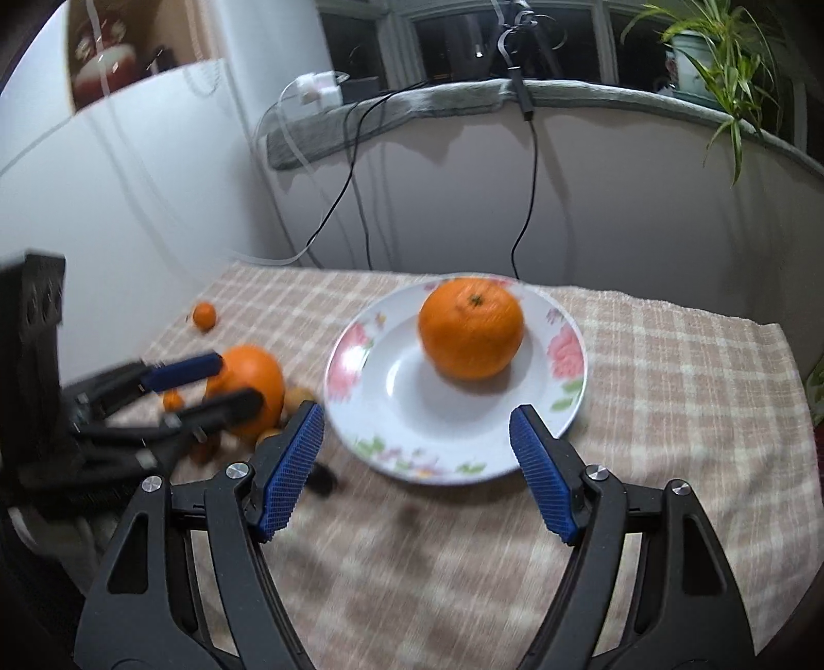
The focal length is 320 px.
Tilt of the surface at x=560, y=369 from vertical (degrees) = 56 degrees
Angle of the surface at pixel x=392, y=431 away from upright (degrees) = 52 degrees
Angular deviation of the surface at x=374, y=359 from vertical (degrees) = 54 degrees
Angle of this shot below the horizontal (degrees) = 42 degrees
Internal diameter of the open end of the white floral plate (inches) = 6.5 inches
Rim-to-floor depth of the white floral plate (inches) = 1.1 inches
